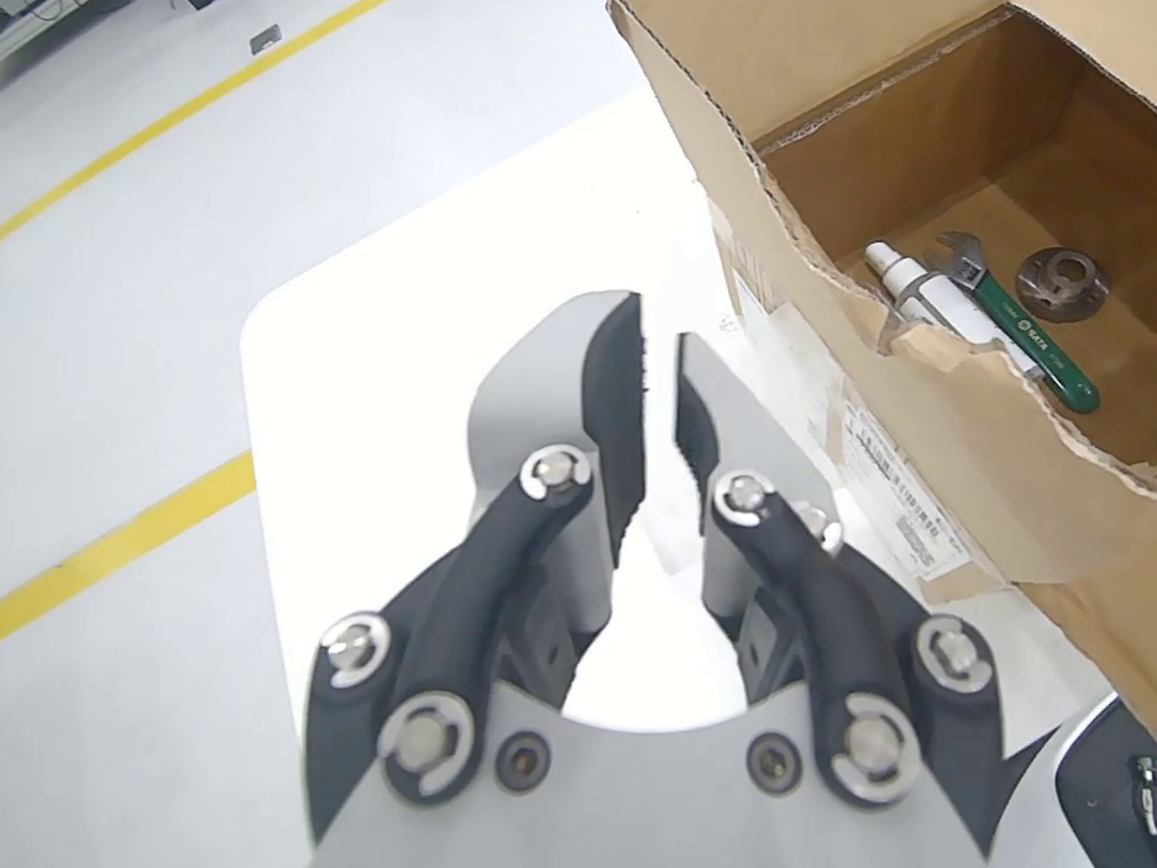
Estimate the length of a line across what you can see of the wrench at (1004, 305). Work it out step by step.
True size ≈ 15.4 cm
Opposite edges: (937, 237), (1099, 401)
Apparent size = √((1099 - 937)² + (401 - 237)²) = 231 px
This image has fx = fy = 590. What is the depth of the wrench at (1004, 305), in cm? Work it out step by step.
Distance = focal length · true size / apparent size = 590 · 15.4 / 231 = 39.3 cm
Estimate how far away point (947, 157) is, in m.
0.412
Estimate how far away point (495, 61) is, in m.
1.644
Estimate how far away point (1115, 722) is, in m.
0.587
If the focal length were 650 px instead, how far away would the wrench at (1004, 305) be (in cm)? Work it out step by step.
Distance = focal length · true size / apparent size = 650 · 15.4 / 231 = 43.3 cm
